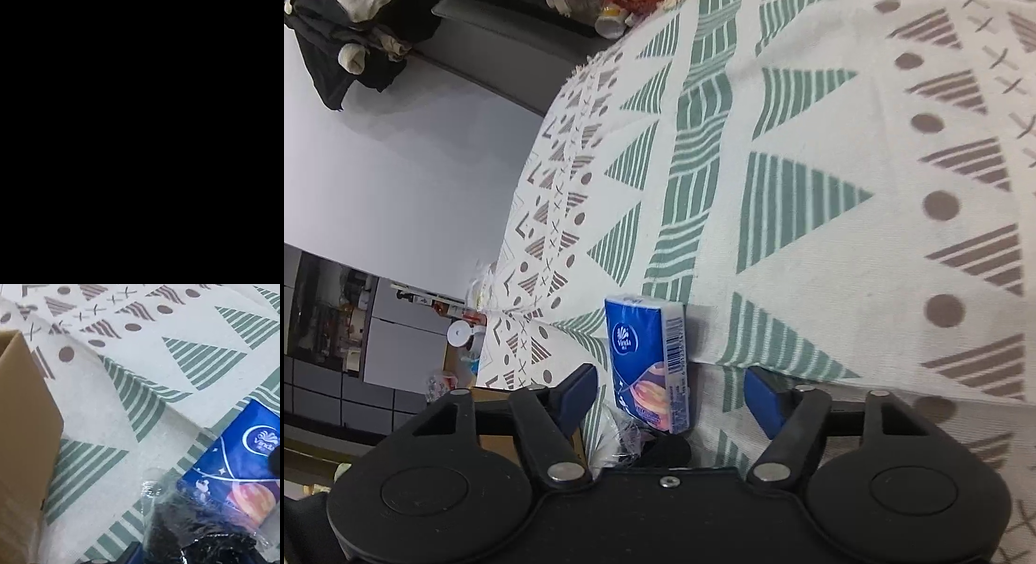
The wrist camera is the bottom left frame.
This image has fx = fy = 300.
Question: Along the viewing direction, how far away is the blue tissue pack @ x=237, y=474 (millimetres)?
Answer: approx. 153 mm

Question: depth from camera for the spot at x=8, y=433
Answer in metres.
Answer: approx. 0.132 m

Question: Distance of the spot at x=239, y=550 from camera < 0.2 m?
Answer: yep

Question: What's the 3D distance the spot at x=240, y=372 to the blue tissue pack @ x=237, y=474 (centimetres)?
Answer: approx. 12.8 cm

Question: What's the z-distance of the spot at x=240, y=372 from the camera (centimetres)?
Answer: approx. 25.3 cm

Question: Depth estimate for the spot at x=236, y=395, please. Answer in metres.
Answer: approx. 0.233 m

